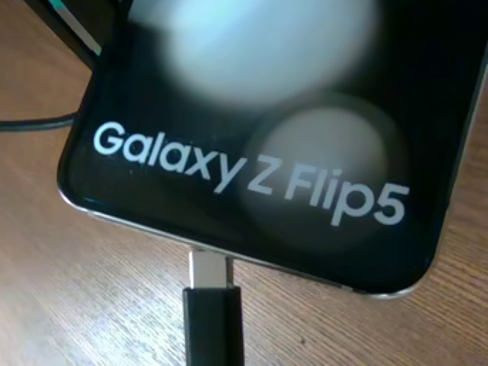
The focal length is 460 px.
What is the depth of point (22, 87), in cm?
41.5
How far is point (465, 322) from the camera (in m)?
0.165
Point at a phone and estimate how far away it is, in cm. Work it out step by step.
Location: (273, 116)
Opposite edges: (106, 45), (463, 148)
Size in the image = sqrt((463 - 106)**2 + (148 - 45)**2) = 372 px
Real size ~ 7.0 cm
Distance from the camera = focal length * real size / size in the image = 460 * 7.0 / 372 = 8.7 cm
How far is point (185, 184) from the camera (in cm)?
8.4
